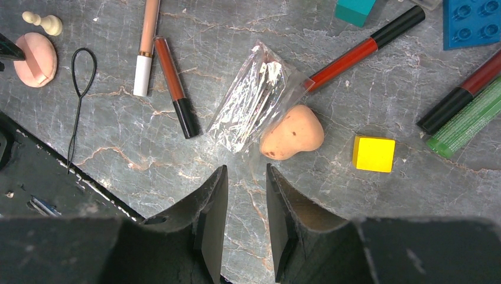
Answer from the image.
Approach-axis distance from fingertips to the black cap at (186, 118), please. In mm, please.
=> about 92 mm
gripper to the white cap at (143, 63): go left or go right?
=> left
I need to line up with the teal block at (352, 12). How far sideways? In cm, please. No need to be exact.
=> right by 8 cm
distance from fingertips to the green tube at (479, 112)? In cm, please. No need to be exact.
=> about 17 cm
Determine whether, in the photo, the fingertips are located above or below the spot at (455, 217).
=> above
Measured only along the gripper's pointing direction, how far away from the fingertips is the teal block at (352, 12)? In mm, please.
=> about 117 mm
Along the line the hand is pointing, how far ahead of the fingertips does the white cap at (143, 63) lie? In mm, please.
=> about 138 mm
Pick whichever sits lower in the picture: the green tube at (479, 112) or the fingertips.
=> the fingertips
